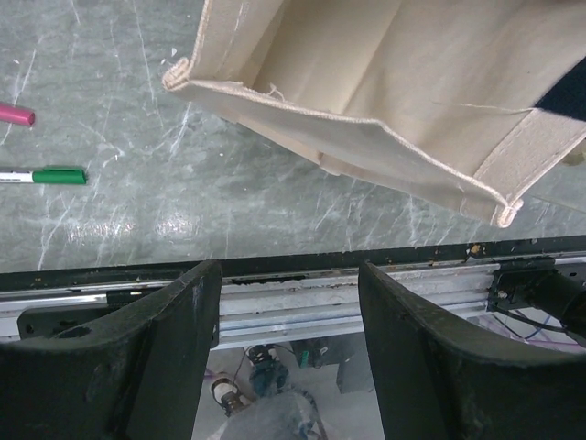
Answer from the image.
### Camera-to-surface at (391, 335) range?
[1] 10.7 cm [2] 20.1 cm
1

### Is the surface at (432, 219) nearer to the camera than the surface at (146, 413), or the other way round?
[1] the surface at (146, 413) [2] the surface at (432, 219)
1

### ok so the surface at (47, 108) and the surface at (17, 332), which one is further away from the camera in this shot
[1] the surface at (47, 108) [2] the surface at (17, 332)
2

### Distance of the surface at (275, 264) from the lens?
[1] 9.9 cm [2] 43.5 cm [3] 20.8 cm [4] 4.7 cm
2

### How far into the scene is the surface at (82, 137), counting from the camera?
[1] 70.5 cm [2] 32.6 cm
2

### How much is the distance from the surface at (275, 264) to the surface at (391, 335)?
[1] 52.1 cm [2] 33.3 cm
2

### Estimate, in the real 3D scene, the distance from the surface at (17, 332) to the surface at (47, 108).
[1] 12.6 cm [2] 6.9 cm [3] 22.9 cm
3

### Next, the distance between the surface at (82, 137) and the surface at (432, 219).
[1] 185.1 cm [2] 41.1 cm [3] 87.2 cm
2

